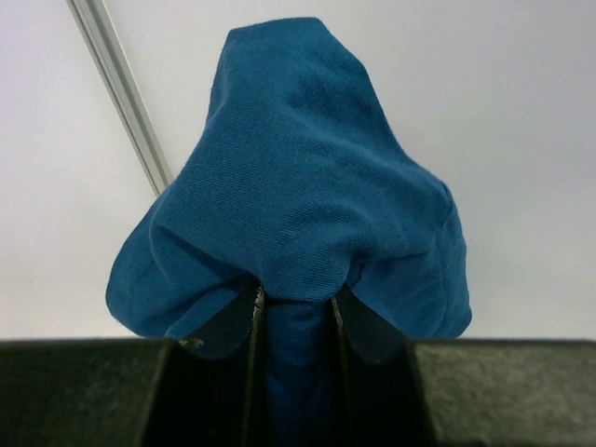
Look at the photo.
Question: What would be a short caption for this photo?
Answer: Blue cloth held in a gripper

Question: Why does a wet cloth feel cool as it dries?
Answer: Evaporating water takes heat away from the cloth and from skin touching it.

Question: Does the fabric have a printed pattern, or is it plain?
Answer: Plain, with no visible print

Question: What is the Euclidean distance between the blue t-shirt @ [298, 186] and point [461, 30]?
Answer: Best guess: 11.4 in.

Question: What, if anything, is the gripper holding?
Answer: The gripper is pinching a piece of blue fabric between its dark fingers.

